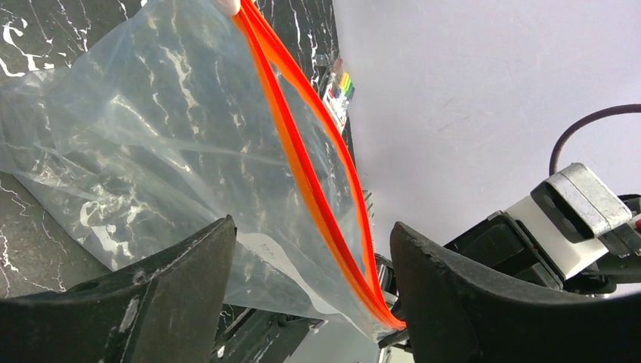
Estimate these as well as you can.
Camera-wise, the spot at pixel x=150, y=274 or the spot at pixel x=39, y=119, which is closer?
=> The spot at pixel x=150, y=274 is the nearer one.
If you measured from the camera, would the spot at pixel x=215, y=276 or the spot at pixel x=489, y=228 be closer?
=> Going with the spot at pixel x=215, y=276.
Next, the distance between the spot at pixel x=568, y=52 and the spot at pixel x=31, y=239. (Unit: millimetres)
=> I get 719mm.
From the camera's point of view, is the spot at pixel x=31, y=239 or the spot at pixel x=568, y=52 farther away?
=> The spot at pixel x=568, y=52, it's more distant.
